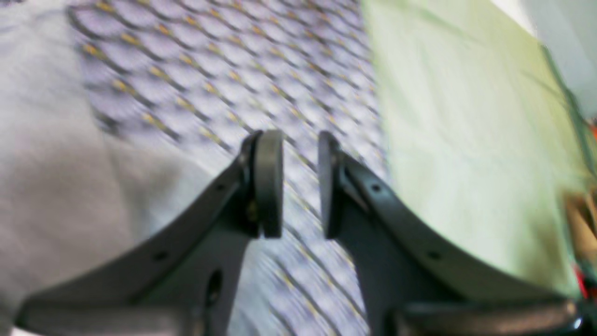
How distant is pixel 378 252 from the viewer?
0.072 metres

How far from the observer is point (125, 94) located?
0.596 feet

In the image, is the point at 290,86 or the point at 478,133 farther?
the point at 478,133

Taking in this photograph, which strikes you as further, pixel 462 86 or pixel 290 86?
pixel 462 86

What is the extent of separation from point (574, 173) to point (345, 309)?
733mm

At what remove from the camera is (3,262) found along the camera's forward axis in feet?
0.428

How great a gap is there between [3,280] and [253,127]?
0.175m

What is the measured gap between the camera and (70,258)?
0.144 m

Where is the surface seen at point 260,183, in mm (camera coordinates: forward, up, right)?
(92, -5, -14)

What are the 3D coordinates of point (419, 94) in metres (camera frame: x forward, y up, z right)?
(0.355, 0.102, 0.168)

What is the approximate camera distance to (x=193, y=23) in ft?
0.737

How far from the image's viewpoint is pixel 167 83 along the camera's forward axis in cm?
19.9

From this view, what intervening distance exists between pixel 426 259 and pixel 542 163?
2.139 feet

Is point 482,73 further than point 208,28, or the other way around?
point 482,73

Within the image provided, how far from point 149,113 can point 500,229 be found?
45.0cm

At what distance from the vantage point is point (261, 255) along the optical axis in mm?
196

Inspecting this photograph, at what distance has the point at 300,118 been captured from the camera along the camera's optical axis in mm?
245

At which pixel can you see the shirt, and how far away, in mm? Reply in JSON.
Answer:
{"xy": [46, 163], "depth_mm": 150}
